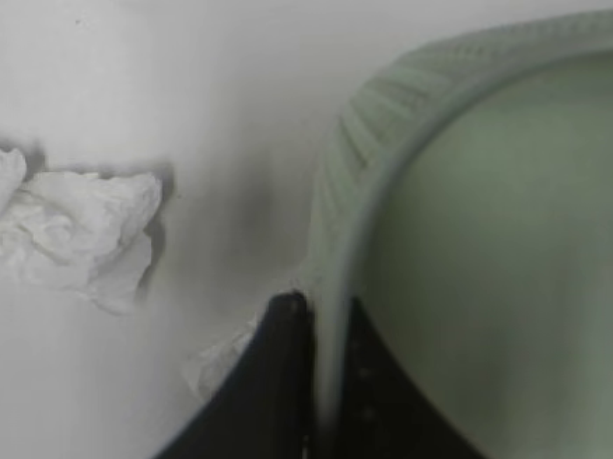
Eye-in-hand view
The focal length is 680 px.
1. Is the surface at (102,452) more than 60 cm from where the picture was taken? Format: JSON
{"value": false}
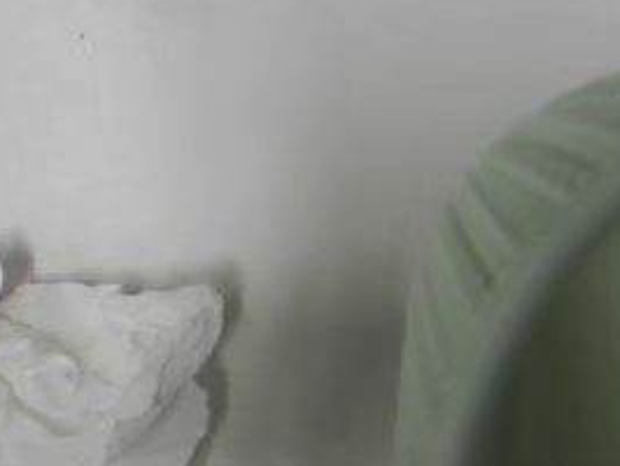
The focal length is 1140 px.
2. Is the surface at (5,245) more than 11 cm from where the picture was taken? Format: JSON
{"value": true}
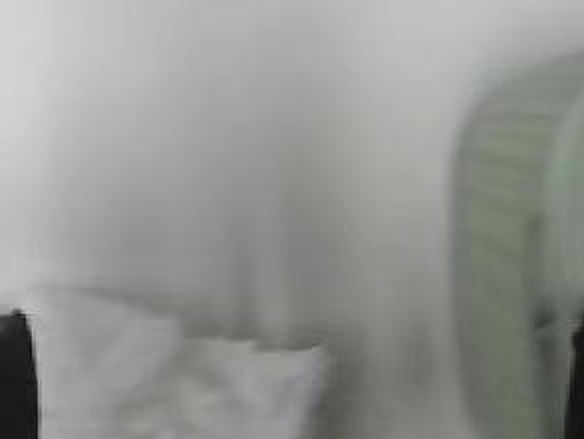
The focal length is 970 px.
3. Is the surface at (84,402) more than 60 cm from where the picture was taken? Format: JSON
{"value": false}
